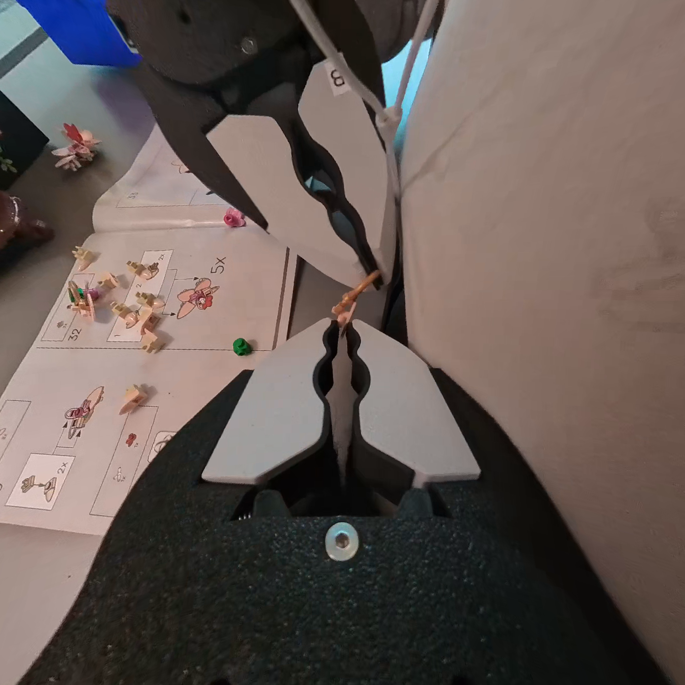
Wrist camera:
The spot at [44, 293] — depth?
Roughly 8.4 inches.
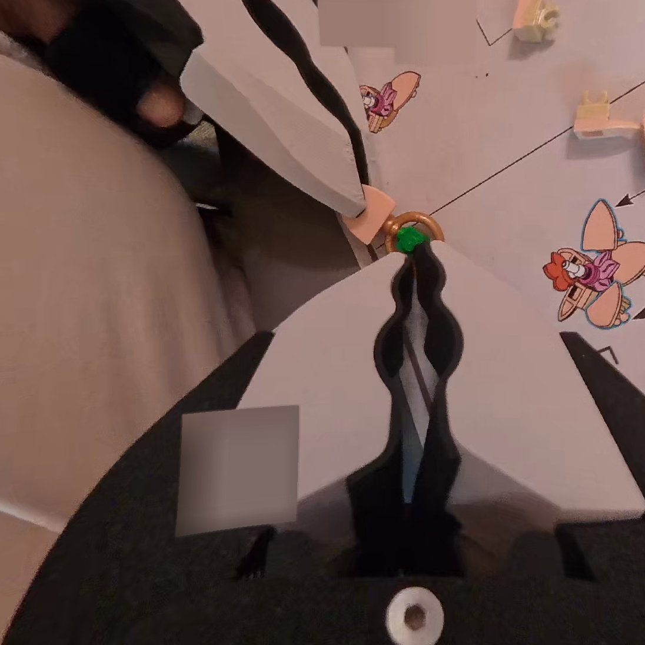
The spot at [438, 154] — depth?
Roughly 5.5 inches.
